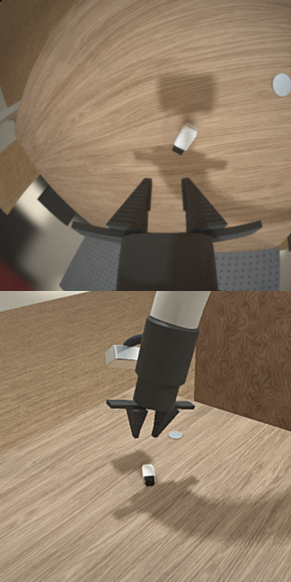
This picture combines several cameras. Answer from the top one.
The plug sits 15.8 centimeters from the camera.
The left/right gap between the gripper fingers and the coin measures 12.0 centimeters to the right.
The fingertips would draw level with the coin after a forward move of 4.6 centimeters.
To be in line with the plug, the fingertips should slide 2.1 centimeters to the right.
